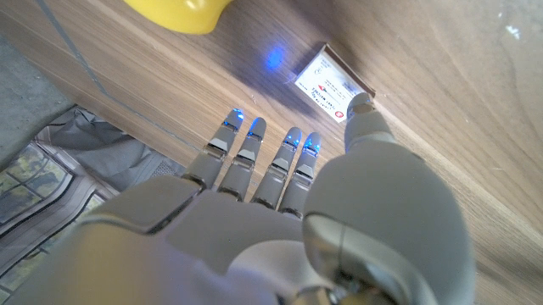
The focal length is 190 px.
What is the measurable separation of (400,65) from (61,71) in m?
0.64

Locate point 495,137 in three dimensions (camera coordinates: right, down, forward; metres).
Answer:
(0.165, -0.015, 0.141)

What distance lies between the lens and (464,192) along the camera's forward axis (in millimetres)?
200

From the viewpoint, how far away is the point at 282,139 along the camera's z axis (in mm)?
264

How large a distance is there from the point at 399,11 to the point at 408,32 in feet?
0.04

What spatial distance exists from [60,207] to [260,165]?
56.9 centimetres

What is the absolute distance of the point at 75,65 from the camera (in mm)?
360

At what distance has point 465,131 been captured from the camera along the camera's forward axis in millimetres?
147

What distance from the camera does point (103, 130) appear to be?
24.62 inches

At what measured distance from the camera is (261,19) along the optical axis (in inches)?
5.64

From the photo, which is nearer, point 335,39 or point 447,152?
point 335,39

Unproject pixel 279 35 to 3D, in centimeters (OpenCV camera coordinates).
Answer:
(0.4, -9.0, 14.8)

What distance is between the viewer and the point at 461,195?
20.4 cm

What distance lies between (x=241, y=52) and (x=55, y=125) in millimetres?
739

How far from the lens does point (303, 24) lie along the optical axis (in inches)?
5.27

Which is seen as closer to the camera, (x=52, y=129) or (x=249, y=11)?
(x=249, y=11)

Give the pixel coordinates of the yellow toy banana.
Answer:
(174, 13)

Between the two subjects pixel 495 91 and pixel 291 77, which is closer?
pixel 495 91
